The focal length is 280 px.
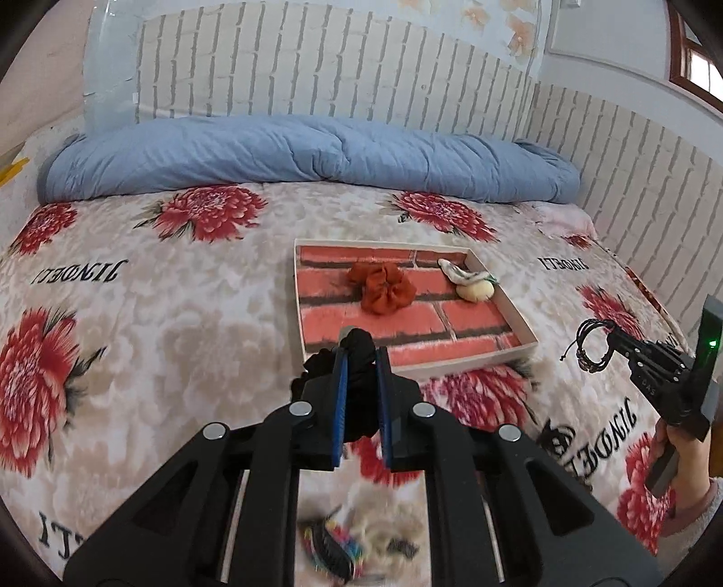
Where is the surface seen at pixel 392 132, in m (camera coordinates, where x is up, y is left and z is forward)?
(0.502, -0.099, 0.798)

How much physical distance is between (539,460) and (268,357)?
0.952ft

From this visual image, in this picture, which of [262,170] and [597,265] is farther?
[597,265]

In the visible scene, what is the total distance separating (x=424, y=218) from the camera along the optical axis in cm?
65.4

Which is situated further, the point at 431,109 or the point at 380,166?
the point at 431,109

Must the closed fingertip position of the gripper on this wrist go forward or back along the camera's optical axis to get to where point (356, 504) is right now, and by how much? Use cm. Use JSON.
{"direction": "forward", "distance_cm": 6.2}

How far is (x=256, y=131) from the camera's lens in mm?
620

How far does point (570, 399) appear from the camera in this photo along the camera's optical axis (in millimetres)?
306

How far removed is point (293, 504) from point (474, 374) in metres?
0.336

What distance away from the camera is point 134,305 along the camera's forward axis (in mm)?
294

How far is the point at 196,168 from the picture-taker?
560mm

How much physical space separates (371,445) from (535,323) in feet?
1.174

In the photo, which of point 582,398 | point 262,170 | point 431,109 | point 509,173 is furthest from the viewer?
point 431,109

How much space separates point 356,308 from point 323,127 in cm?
60.9

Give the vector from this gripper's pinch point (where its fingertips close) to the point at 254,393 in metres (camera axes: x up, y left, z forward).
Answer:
(-0.073, 0.109, 0.126)

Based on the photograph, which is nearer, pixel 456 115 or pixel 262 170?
pixel 262 170

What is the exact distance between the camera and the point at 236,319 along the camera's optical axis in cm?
32.3

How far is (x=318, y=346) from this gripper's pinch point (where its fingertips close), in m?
0.198

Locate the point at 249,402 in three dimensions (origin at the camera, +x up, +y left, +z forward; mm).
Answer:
(-115, 112, 247)

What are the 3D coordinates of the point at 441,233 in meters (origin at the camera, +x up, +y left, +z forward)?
(0.120, -0.175, 0.588)

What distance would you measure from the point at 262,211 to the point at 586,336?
2.357 ft

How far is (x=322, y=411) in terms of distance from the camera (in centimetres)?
7.5

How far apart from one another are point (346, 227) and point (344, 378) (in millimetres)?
475

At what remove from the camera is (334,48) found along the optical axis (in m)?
0.761

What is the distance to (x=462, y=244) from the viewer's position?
561 mm

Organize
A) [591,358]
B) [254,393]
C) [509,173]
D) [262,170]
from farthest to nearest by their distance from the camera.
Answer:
[509,173] → [262,170] → [591,358] → [254,393]

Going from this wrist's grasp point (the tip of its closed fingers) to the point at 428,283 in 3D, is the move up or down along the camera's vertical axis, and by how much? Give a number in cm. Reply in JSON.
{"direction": "up", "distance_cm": 4.1}
